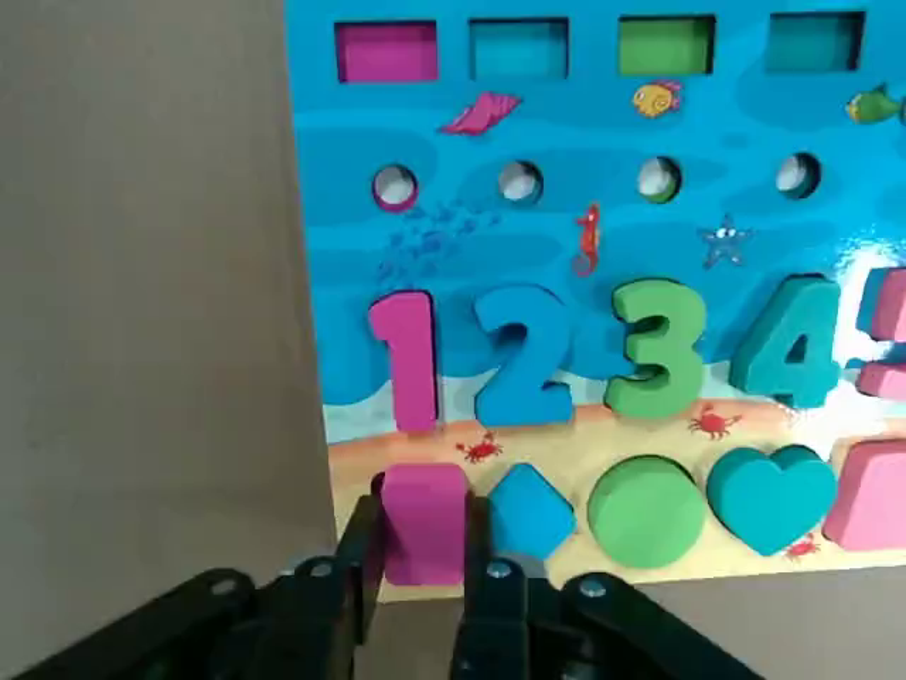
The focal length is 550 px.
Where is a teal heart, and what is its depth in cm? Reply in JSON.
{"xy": [769, 499], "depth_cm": 16.7}
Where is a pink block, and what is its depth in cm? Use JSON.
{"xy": [422, 496], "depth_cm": 14.8}
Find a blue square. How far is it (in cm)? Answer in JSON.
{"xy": [532, 520], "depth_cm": 16.5}
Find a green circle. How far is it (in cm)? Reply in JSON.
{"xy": [646, 506], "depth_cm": 16.6}
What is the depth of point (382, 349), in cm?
15.3
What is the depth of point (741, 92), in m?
0.142
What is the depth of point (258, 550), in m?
0.174
